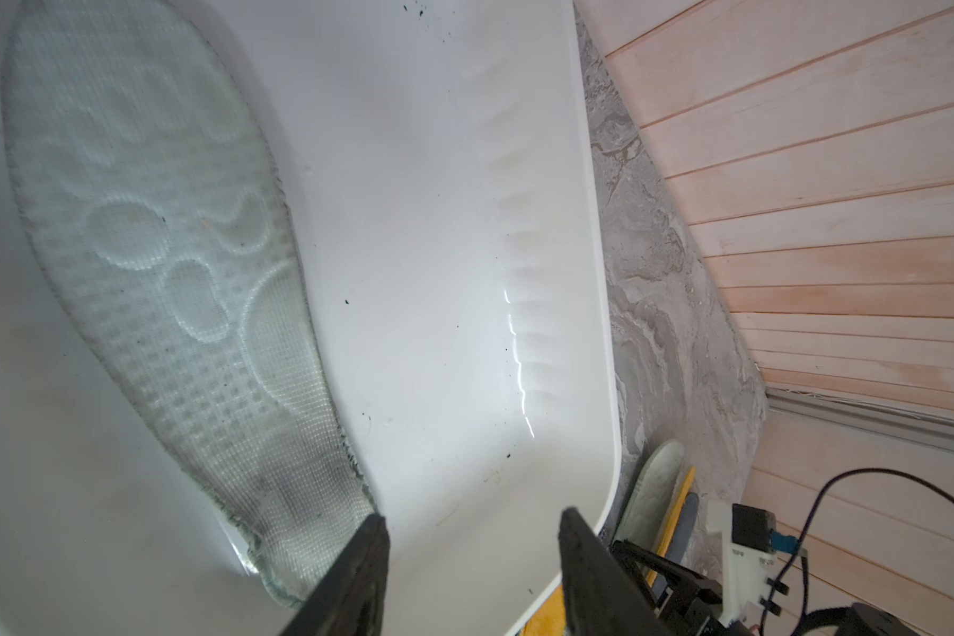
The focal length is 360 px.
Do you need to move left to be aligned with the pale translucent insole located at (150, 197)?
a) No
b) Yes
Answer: b) Yes
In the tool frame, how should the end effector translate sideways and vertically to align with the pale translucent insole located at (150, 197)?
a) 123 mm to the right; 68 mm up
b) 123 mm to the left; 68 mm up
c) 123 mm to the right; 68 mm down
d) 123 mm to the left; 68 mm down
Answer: b) 123 mm to the left; 68 mm up
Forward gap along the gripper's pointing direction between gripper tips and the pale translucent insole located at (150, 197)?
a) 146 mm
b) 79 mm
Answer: b) 79 mm
